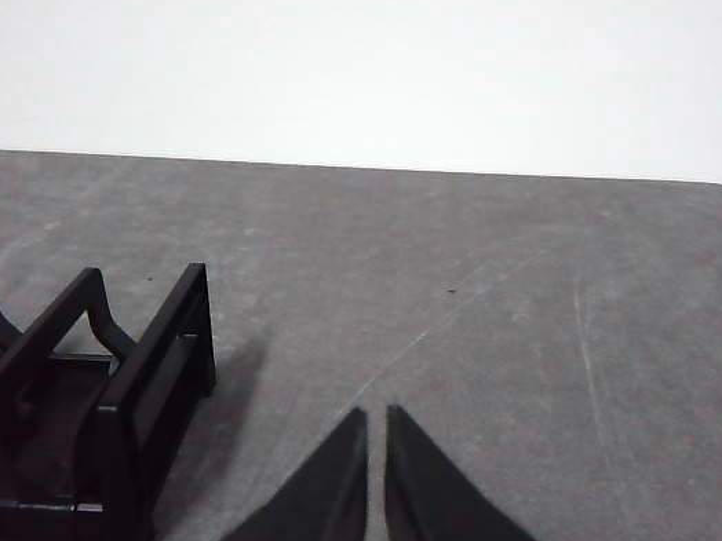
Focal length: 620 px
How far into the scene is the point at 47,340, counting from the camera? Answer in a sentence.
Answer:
From the lens, the point at 47,340 is about 26.9 centimetres away.
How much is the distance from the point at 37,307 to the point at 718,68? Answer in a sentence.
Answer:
distance from the point at 37,307 to the point at 718,68 is roughly 70.3 centimetres
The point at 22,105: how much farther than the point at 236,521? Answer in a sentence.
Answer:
The depth of the point at 22,105 exceeds that of the point at 236,521 by 43.9 centimetres.
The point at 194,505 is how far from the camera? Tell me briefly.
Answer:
The point at 194,505 is at a depth of 28.1 centimetres.
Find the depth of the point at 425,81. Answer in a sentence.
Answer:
From where the picture was taken, the point at 425,81 is about 69.1 centimetres away.
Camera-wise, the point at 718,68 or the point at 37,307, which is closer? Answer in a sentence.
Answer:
Out of the point at 718,68 and the point at 37,307, closest to the camera is the point at 37,307.
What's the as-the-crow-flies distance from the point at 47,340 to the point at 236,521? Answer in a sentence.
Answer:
Measured point to point, the point at 47,340 and the point at 236,521 are 11.3 centimetres apart.
